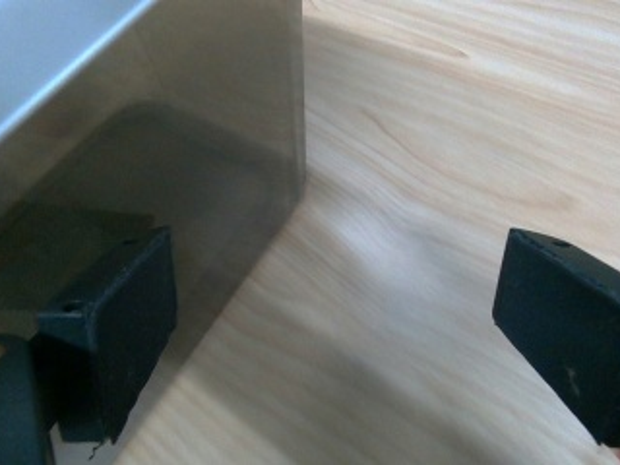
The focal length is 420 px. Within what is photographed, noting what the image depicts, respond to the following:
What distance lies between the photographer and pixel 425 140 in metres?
0.192

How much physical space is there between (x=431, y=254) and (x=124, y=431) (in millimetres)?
128

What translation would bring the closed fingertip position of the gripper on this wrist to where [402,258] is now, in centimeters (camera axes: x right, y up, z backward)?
(3.1, -0.4, -5.2)

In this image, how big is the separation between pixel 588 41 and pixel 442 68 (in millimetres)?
72

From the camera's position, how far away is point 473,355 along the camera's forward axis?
0.145 meters

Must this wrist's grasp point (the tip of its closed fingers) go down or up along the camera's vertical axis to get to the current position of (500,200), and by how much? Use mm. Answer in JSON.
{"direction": "up", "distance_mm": 19}

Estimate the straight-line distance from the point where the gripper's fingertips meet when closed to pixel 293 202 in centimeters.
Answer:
7.3

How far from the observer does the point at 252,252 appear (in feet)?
0.563

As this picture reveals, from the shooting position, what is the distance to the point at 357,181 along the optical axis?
0.185 m

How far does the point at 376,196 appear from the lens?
180mm

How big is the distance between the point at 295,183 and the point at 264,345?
69mm

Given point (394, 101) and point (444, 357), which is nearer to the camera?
point (444, 357)

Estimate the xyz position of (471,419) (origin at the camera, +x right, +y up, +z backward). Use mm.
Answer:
(51, -59, -135)

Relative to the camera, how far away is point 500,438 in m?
0.132

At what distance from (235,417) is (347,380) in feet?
0.131

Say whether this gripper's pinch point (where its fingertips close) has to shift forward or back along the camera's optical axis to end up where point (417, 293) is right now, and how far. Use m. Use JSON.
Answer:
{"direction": "forward", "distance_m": 0.045}

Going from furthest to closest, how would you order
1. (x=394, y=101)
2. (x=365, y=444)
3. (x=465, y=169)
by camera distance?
1. (x=394, y=101)
2. (x=465, y=169)
3. (x=365, y=444)

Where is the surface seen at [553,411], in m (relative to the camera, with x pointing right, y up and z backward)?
(0.076, -0.056, -0.134)

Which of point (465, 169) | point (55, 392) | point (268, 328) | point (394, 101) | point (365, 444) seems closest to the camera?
point (55, 392)

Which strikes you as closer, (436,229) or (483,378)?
(483,378)

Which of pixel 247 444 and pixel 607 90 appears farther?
pixel 607 90

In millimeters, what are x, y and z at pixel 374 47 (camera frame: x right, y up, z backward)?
(35, 99, -226)

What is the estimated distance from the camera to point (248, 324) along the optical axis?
6.18 inches

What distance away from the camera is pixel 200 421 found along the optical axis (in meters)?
0.142

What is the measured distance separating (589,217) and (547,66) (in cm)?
8.5

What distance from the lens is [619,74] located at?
0.652ft

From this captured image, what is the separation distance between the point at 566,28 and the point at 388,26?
0.293 ft
